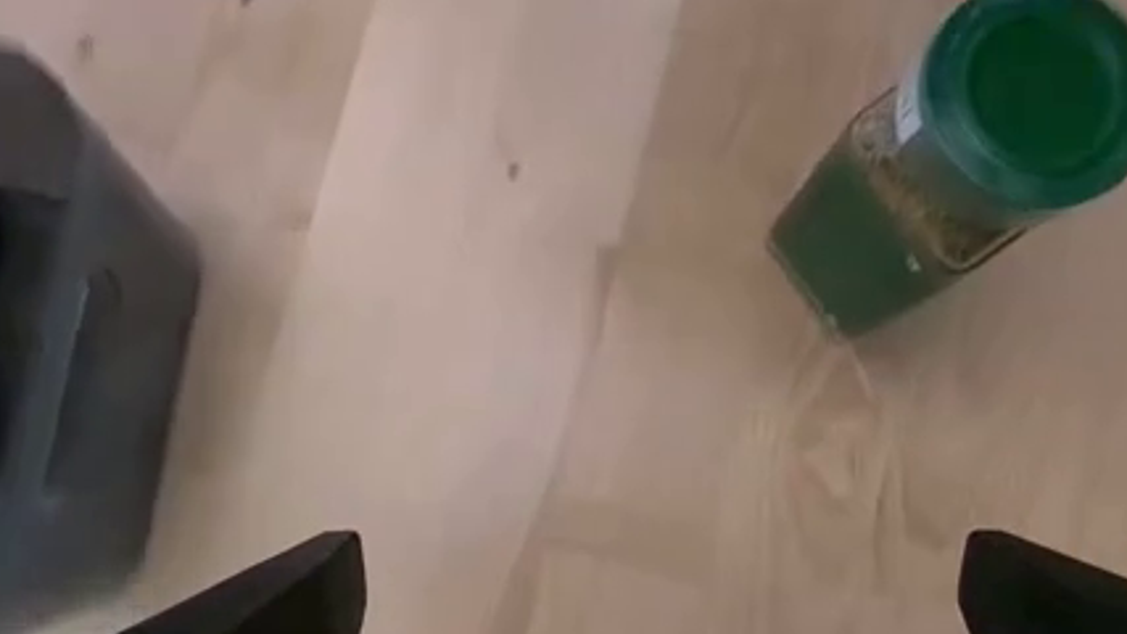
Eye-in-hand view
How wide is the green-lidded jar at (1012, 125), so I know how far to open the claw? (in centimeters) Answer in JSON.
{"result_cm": 3.7}
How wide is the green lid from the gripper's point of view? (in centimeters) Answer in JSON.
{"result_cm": 4.3}
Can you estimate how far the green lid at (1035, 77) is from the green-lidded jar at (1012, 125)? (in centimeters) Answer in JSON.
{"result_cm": 1.0}
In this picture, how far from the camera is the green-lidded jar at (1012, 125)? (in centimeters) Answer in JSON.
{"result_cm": 15.6}
